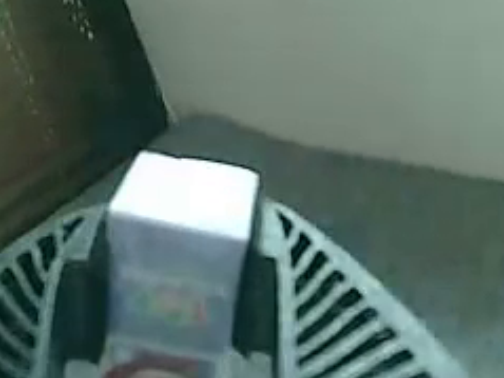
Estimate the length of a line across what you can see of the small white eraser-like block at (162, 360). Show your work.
Actual size ~ 1.6 cm
Edge pixels: (102, 353), (227, 369)
Size in pixels = sqrt((227 - 102)**2 + (369 - 353)**2) = 126 px
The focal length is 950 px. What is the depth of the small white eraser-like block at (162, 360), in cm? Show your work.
Distance from the camera = focal length * actual size / size in pixels = 950 * 1.6 / 126 = 12.1 cm
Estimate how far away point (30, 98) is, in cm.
77.6
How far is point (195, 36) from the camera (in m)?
0.762
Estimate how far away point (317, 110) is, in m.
0.701
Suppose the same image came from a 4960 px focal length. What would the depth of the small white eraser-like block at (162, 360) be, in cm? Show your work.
Distance from the camera = focal length * actual size / size in pixels = 4960 * 1.6 / 126 = 63.0 cm
